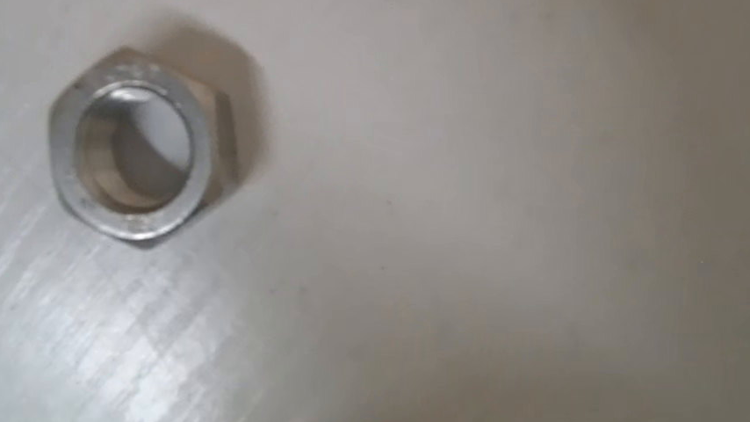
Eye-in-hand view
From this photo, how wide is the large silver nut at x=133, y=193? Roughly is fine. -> 25 millimetres
